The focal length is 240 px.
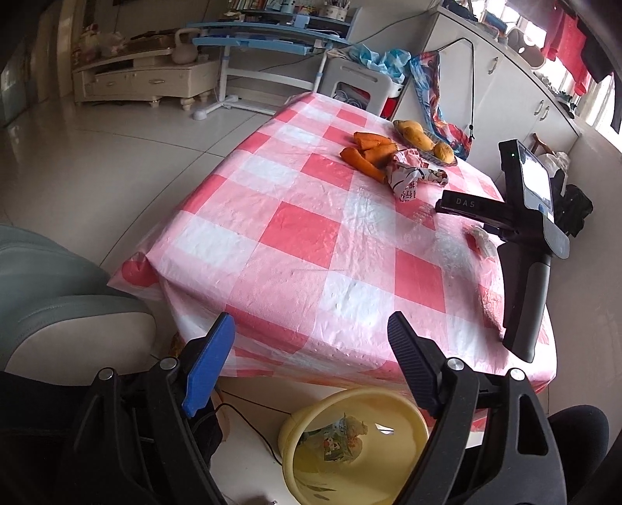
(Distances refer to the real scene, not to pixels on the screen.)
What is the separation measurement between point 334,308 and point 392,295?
0.052m

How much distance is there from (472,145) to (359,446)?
1472 mm

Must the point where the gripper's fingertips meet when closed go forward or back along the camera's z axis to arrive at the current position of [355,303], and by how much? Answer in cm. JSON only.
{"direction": "forward", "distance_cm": 3.3}

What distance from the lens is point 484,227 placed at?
0.290 m

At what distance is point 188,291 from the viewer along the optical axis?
0.466 ft

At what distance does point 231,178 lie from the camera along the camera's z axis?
0.686 feet

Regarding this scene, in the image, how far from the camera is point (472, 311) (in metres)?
0.189

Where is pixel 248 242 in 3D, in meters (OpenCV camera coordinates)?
(-0.044, -0.008, 0.172)

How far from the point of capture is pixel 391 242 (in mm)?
216

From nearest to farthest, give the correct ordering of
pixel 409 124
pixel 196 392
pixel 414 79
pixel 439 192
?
pixel 196 392
pixel 439 192
pixel 409 124
pixel 414 79

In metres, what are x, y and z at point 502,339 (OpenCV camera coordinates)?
(0.200, 0.090, 0.175)

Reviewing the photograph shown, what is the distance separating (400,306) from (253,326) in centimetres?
11.0

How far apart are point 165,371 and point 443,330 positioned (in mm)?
192

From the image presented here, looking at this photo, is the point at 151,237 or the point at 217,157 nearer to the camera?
the point at 151,237

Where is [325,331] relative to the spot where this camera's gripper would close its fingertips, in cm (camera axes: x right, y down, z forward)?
(1.1, 1.6, 1.5)

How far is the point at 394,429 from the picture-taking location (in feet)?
1.043

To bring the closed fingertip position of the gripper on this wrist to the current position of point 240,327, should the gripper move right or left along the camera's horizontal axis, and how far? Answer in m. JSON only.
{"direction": "left", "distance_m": 0.047}

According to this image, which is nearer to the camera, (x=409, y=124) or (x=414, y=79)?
(x=409, y=124)

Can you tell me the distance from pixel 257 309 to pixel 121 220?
0.775 meters

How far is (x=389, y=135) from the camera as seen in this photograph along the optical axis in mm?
392

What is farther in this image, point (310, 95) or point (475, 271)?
point (310, 95)

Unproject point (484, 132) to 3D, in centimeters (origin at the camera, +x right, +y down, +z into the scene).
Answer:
(98.8, -67.4, 94.9)

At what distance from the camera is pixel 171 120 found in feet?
3.436

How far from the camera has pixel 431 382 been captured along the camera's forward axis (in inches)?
2.58

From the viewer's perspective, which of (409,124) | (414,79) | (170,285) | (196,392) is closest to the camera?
(196,392)

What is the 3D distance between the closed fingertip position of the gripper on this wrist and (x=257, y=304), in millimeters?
35

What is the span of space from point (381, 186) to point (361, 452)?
19.70 inches
